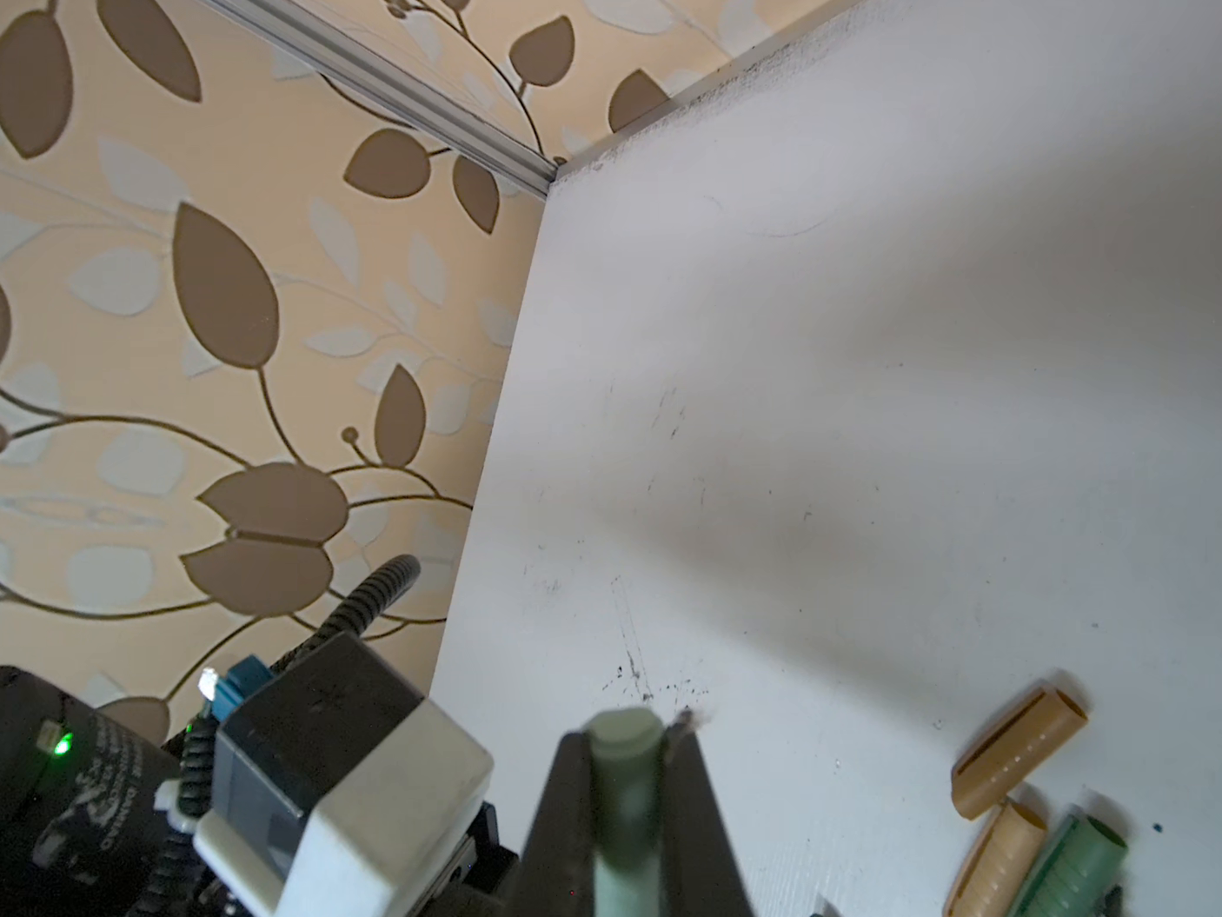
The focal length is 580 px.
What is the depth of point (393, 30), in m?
0.580
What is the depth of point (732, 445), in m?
0.375
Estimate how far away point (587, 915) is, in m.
0.062
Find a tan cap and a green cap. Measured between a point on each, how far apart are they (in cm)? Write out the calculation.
Tan cap: pixel (1029, 733), depth ~ 21.4 cm
Green cap: pixel (1069, 881), depth ~ 19.5 cm
Offset across the image ~ 3.8 cm
Depth offset = 21.4 - 19.5 = 1.9 cm
Distance = sqrt(offset across the image**2 + depth offset**2) = sqrt(3.8**2 + 1.9**2) = 4.2 cm
